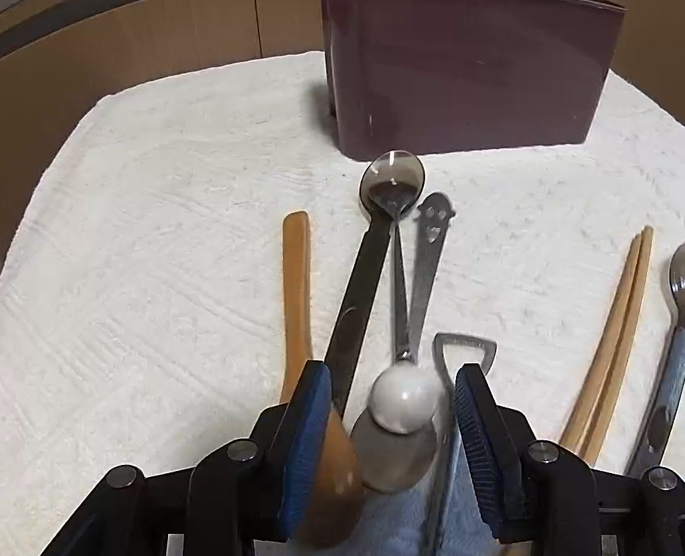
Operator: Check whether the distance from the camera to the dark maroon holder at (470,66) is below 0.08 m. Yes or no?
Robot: no
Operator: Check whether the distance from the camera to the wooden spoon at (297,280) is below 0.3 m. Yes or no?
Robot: yes
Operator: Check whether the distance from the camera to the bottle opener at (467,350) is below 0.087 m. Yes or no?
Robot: no
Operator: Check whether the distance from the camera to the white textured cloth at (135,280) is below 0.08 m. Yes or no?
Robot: no
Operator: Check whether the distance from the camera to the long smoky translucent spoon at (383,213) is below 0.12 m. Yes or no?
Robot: no
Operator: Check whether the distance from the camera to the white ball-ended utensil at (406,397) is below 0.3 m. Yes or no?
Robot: yes
